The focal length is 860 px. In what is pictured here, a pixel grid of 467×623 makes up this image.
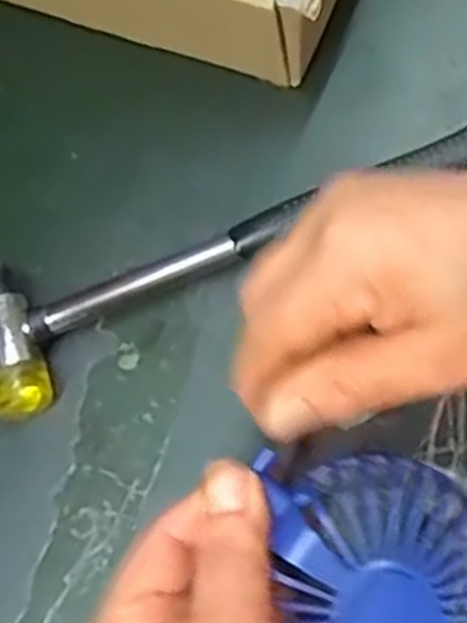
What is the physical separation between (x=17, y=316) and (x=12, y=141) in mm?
94

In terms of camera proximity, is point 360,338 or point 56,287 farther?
point 56,287

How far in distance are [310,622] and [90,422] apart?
133mm

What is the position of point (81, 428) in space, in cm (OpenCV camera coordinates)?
(-6.1, 4.6, 36.8)

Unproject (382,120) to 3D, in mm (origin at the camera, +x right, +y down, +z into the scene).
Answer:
(69, -89, 387)

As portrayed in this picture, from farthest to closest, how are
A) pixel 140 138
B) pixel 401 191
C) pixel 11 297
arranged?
pixel 140 138 → pixel 11 297 → pixel 401 191

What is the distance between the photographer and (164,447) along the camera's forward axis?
0.362 metres

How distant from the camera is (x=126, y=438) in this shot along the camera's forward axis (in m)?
0.364

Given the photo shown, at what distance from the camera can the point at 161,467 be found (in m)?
0.359

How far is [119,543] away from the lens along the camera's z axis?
1.161 feet

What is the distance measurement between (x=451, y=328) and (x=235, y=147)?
0.574ft

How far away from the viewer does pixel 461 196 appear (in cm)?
25.7

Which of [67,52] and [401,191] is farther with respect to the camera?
[67,52]

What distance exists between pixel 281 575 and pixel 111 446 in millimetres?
111

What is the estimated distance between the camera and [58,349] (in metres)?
0.375

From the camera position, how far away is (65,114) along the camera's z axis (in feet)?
1.330

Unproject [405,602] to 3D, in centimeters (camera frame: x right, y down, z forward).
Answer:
(5.7, 9.5, 28.9)

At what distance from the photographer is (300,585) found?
0.277 metres

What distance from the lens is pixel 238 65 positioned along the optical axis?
394 mm

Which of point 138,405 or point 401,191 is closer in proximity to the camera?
point 401,191

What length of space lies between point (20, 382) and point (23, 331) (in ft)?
0.067

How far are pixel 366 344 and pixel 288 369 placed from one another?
2.6 cm

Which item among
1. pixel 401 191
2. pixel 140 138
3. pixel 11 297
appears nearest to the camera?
pixel 401 191
